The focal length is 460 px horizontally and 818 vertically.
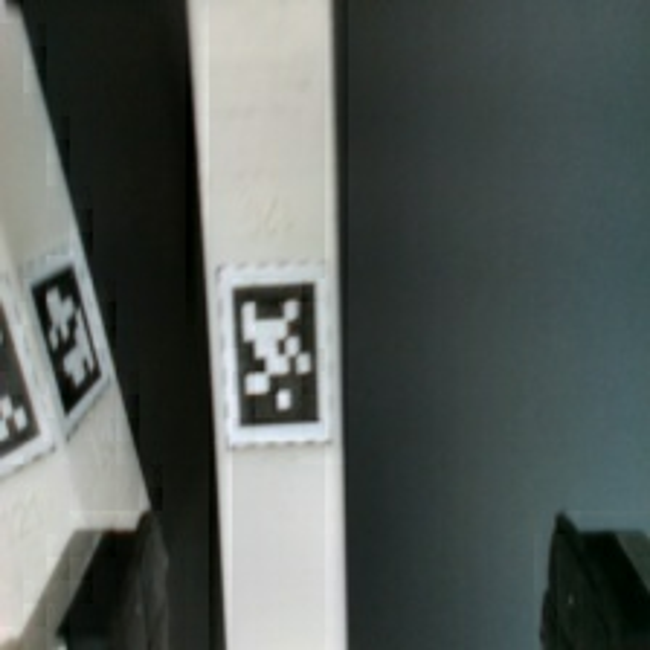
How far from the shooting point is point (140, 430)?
143 millimetres

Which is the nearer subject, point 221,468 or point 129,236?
point 221,468

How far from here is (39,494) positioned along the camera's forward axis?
0.359 feet

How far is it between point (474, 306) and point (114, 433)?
0.11 meters

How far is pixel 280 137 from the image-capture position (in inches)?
4.07

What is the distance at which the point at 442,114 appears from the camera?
13.3 cm

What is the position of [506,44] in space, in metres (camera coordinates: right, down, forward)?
(0.050, -0.044, 0.131)

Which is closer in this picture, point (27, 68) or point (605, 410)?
point (27, 68)

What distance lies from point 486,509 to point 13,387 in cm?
13.4

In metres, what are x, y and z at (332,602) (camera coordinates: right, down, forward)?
(0.001, 0.041, 0.118)

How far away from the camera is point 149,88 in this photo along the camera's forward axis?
129 millimetres

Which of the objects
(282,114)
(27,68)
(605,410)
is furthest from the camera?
(605,410)

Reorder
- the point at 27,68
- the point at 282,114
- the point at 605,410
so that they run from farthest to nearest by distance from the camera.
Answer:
the point at 605,410 > the point at 27,68 > the point at 282,114

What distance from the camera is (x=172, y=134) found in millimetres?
131

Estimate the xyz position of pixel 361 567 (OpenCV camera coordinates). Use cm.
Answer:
(1.0, 4.6, 15.2)

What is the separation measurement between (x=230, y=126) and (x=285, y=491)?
0.168 feet

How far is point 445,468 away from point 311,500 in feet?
0.17

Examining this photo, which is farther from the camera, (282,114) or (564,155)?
(564,155)

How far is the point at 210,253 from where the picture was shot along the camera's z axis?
0.11 metres

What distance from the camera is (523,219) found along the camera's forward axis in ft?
0.45

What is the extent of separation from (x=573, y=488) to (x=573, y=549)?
0.272 ft

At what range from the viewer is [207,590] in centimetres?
15.1
